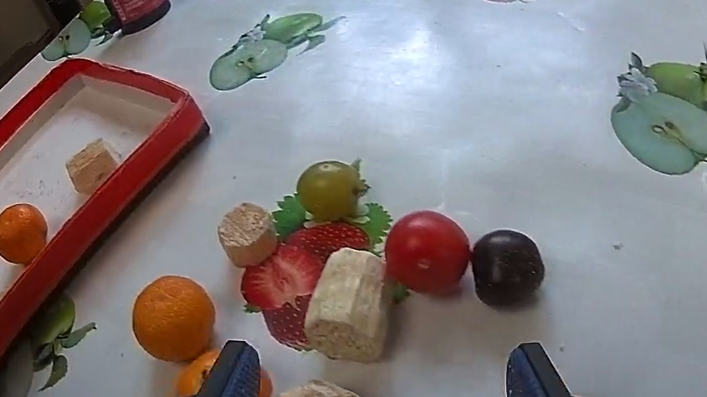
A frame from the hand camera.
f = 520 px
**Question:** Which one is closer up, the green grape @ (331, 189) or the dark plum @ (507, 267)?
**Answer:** The dark plum.

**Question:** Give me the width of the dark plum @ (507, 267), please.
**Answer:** 2.7cm.

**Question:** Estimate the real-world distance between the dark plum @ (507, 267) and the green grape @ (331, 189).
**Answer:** 8.3cm.

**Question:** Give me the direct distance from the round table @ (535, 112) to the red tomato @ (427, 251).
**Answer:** 11.1cm.

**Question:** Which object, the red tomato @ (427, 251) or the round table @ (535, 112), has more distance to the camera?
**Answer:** The round table.

